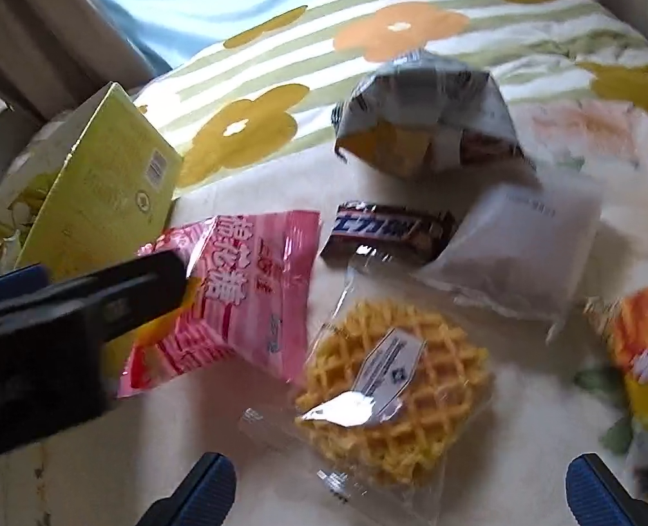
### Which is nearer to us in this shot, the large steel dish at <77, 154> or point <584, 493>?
not in the image

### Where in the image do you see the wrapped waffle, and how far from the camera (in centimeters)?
<394, 383>, 16.6 cm

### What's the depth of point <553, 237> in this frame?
16.6 cm

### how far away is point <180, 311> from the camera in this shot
19.5 cm

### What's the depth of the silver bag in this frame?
20.0 cm

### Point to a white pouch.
<520, 254>

